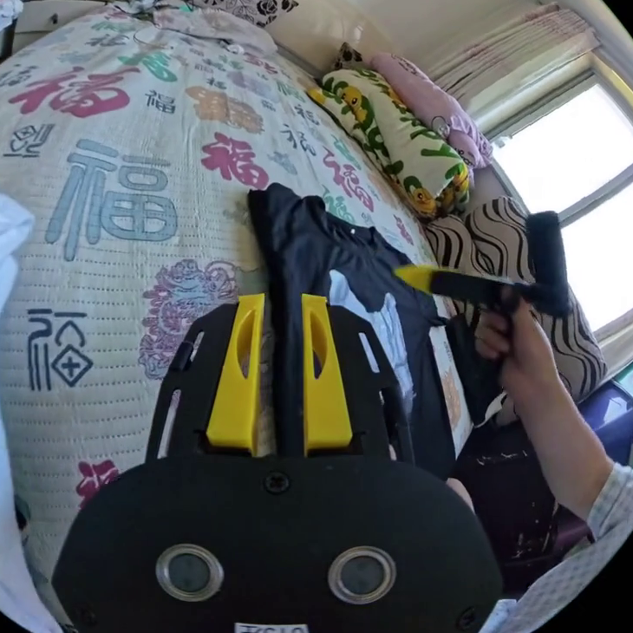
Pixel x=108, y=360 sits 15 cm from the camera.
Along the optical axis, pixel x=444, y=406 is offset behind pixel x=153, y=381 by 39 cm.
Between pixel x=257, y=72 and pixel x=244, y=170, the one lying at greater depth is pixel x=257, y=72.
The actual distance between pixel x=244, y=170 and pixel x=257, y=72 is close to 67 cm.
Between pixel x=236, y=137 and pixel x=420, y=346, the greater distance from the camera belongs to pixel x=420, y=346.
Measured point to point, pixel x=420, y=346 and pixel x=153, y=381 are 53 cm apart.
